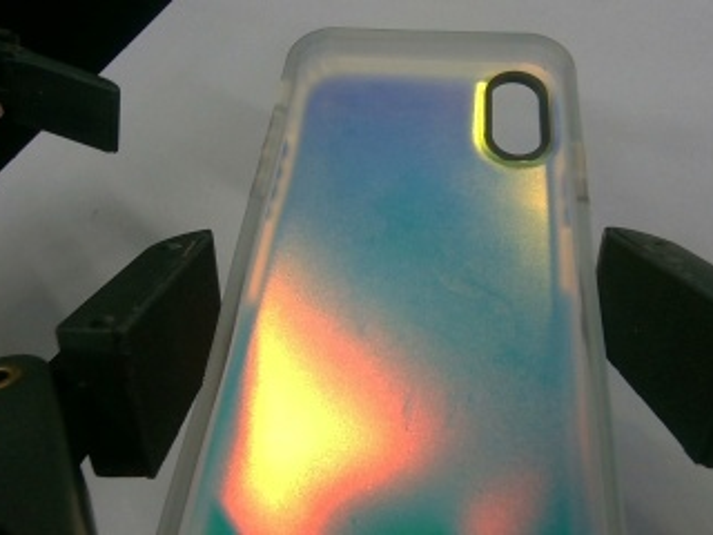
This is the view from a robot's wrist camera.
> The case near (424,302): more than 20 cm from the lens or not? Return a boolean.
False
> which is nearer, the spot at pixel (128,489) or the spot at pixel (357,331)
spot at pixel (357,331)
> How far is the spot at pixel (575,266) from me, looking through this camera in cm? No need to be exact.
9
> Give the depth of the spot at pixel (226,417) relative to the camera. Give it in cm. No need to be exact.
8
